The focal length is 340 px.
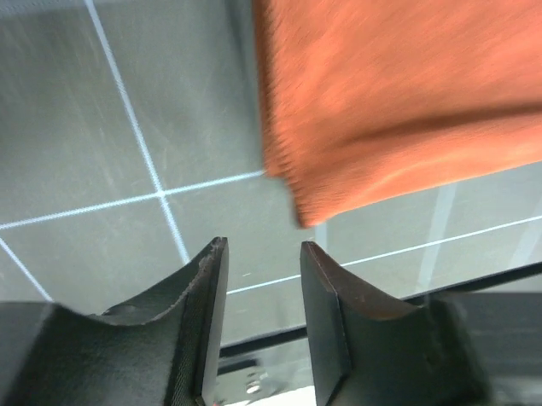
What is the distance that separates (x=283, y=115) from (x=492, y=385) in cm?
16.7

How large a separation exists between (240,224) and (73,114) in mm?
121

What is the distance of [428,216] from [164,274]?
21.5cm

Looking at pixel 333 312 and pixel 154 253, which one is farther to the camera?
pixel 154 253

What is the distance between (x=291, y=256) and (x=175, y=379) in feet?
0.679

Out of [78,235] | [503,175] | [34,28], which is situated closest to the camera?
[34,28]

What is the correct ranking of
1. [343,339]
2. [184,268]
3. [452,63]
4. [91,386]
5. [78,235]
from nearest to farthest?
[91,386]
[343,339]
[184,268]
[452,63]
[78,235]

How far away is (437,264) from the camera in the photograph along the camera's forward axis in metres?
0.318

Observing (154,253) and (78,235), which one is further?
(154,253)

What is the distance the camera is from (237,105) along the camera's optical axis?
188mm

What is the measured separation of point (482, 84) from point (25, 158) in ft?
0.854

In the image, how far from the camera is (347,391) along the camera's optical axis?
72 mm

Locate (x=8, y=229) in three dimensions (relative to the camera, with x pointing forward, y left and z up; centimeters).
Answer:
(20.3, 16.1, -1.6)

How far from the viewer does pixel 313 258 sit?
114mm

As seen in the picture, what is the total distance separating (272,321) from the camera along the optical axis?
0.317 meters

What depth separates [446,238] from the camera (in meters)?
0.297

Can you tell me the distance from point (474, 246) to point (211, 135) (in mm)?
268

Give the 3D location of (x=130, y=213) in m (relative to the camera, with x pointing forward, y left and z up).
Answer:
(0.215, 0.090, -0.007)

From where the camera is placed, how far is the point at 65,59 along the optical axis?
0.517ft

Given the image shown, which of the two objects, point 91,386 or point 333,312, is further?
point 333,312

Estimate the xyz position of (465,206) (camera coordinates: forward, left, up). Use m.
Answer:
(0.276, -0.162, -0.003)

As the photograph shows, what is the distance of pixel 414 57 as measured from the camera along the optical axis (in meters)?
0.174

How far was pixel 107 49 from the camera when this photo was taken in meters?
0.159
